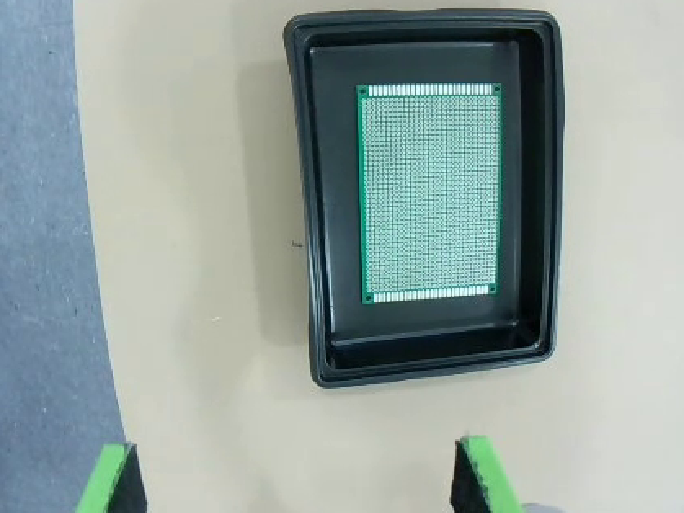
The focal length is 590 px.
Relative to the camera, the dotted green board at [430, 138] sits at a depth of 11.9 in.
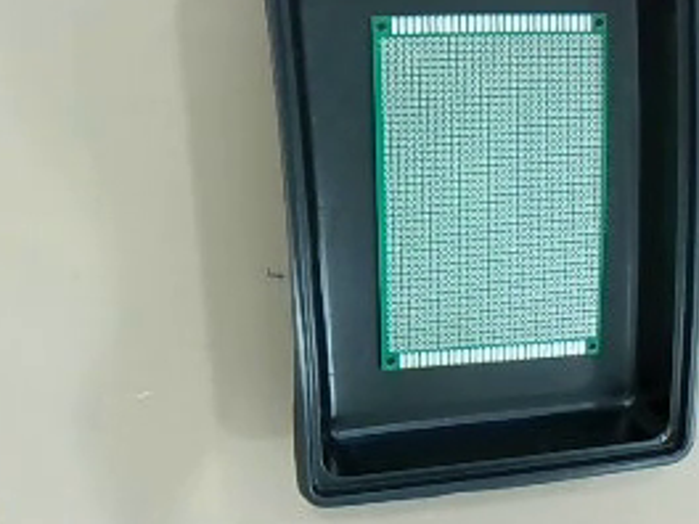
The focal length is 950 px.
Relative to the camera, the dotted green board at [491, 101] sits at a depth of 11.9 in.
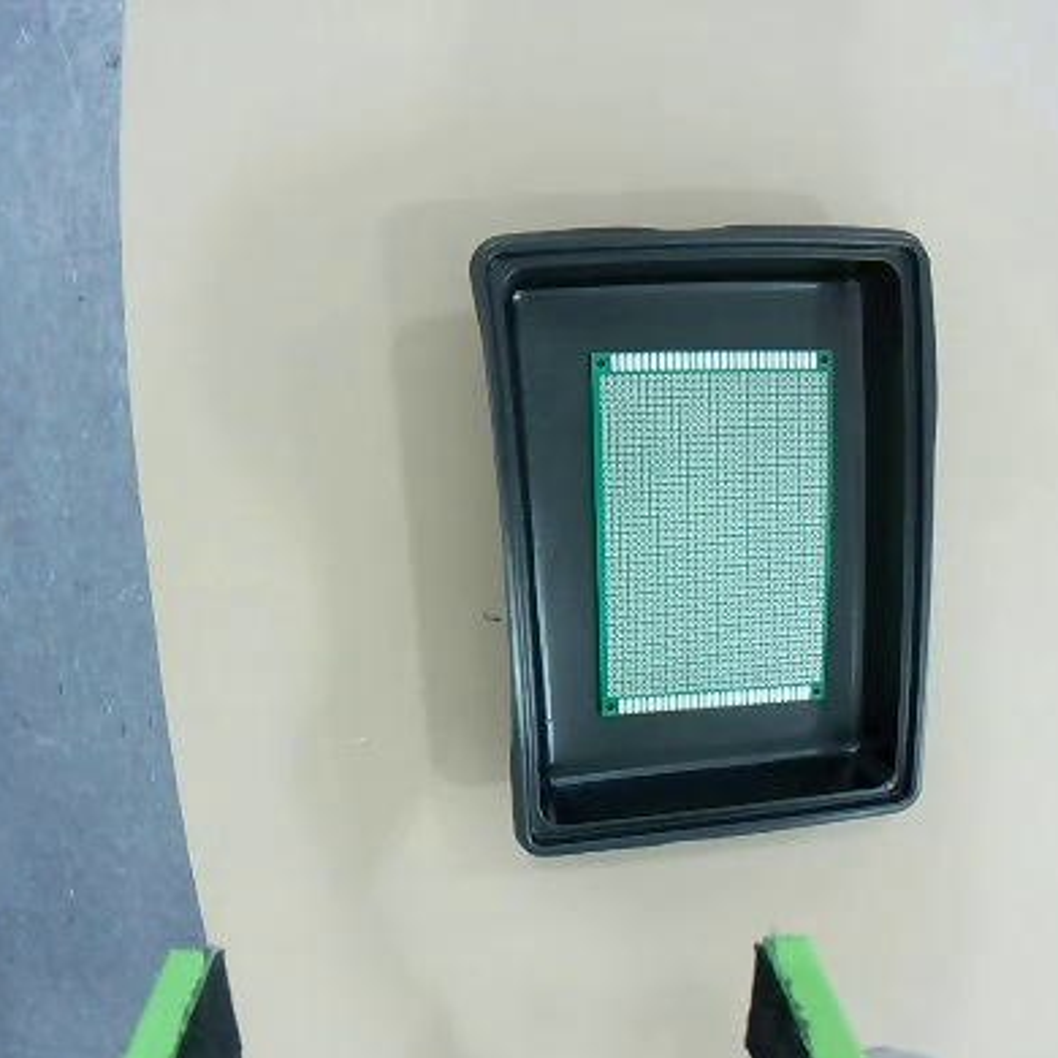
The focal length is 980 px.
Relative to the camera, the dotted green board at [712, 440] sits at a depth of 11.9 in.
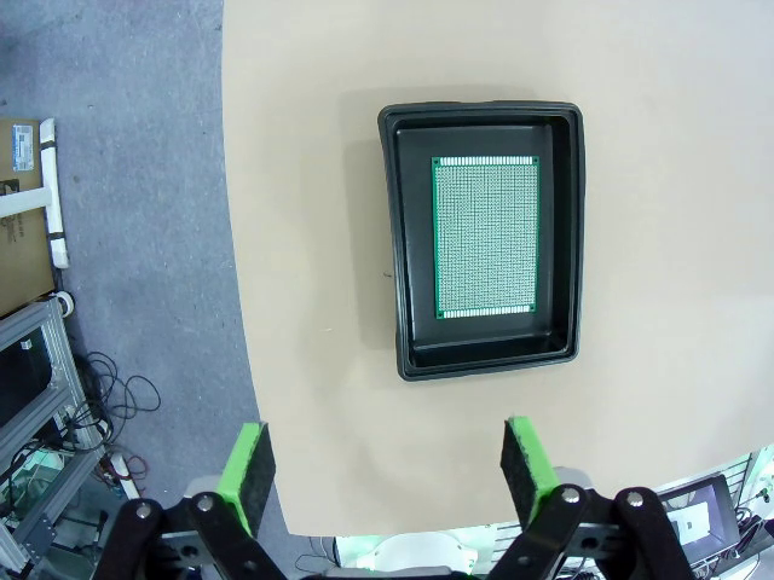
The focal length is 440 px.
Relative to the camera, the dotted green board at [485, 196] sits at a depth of 11.9 in.
